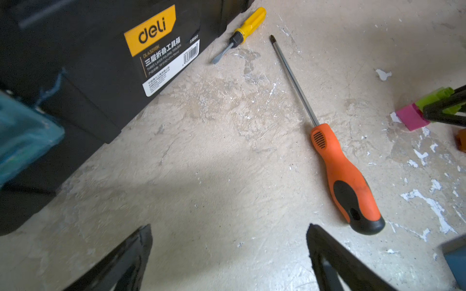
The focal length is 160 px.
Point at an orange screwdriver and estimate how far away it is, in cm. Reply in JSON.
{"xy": [350, 190], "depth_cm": 15.6}
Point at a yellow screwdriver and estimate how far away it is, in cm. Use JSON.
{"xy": [256, 18], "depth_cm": 23.5}
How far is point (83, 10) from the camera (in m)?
0.077
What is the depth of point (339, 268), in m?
0.070
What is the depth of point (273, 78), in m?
0.223
